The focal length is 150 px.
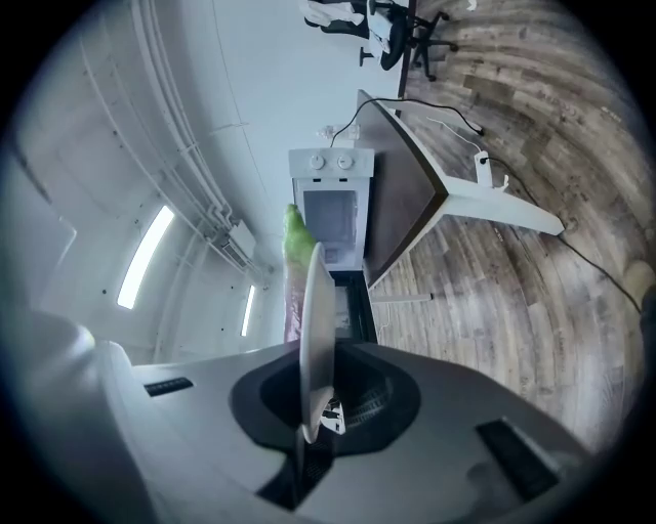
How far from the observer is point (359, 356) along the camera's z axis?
78 millimetres

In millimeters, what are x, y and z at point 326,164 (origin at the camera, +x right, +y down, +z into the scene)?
(-7, -258, 383)

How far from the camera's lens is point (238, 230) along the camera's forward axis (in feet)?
9.841

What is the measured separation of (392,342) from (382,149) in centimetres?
234.0

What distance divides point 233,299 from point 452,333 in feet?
14.043

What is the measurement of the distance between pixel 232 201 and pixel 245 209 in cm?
32.6

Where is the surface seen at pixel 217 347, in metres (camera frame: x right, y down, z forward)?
(-2.506, 2.004, 2.778)

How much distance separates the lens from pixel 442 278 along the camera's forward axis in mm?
1078

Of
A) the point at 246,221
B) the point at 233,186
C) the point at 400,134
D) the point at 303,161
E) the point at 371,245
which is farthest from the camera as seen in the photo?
the point at 246,221

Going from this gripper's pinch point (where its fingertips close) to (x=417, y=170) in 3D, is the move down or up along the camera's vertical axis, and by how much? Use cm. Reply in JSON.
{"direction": "up", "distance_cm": 19.5}

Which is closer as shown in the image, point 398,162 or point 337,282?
point 398,162

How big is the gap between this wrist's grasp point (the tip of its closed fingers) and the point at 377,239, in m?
0.385

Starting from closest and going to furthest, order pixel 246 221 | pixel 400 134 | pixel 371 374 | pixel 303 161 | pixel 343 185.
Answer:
pixel 371 374 → pixel 400 134 → pixel 303 161 → pixel 343 185 → pixel 246 221

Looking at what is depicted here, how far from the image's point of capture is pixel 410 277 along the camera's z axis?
1.607 m

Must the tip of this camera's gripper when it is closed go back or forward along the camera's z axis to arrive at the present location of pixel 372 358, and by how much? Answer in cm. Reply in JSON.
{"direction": "back", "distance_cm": 3.4}

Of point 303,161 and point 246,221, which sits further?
point 246,221

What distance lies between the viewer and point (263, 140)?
1.818m

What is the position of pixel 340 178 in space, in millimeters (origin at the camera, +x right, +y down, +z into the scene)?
(35, -238, 428)

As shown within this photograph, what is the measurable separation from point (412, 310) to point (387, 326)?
2.690 ft

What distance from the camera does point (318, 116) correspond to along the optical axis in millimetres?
1562

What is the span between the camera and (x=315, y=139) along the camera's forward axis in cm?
184.8

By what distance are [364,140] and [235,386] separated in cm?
71.2

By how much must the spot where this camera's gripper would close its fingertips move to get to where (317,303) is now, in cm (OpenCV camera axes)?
(0.0, -2.6, -1.5)

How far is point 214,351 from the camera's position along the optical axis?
104.41 inches

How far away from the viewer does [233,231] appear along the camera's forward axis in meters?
2.825

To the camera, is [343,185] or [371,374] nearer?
[371,374]

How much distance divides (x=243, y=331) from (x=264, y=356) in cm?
389.0
